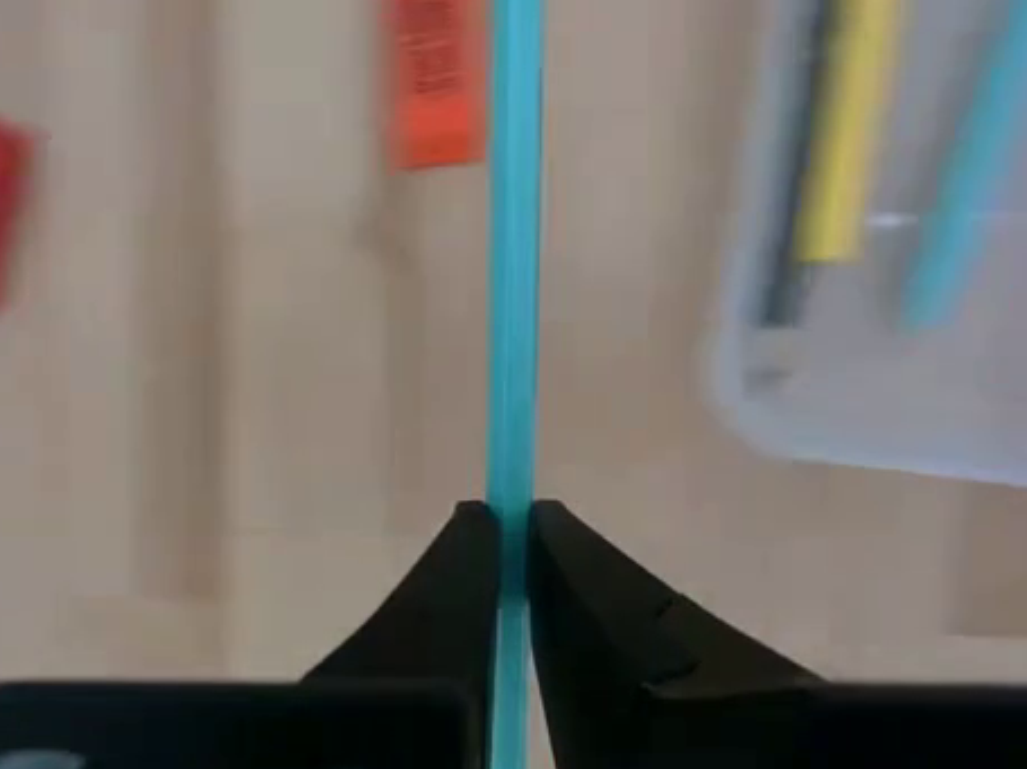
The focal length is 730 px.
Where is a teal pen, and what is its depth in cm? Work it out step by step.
Pixel: (996, 118)
Opposite edges: (953, 149), (1006, 168)
Span in pixels = sqrt((1006 - 953)^2 + (168 - 149)^2) = 56 px
Physical span ≈ 1.3 cm
Distance from the camera = focal length * physical span / span in pixels = 730 * 1.3 / 56 = 16.9 cm
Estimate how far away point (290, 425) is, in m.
0.195
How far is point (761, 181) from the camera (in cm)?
17.5
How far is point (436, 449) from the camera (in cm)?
19.3
